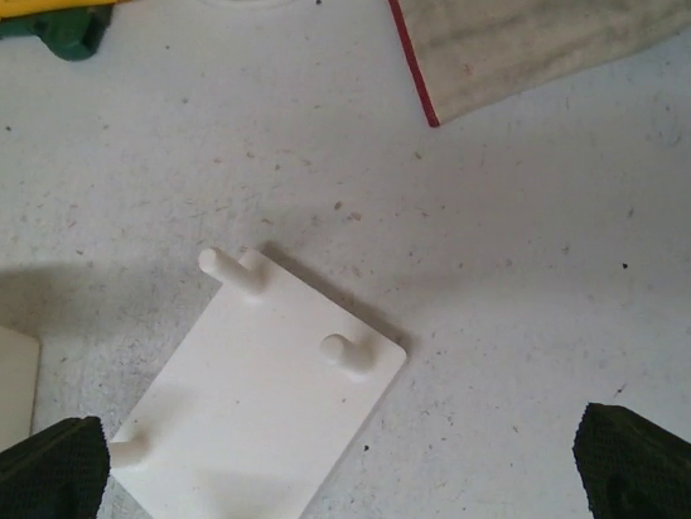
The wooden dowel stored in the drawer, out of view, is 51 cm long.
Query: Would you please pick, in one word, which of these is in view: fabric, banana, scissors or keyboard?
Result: Fabric
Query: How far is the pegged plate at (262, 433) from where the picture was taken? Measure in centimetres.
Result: Around 27.1 centimeters.
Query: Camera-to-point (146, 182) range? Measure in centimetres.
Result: Around 35.8 centimeters.
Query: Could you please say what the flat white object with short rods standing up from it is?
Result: It is a white plate with upright pegs.
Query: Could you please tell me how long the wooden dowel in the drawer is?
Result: 51 cm
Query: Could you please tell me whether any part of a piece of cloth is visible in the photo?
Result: Yes, it is.
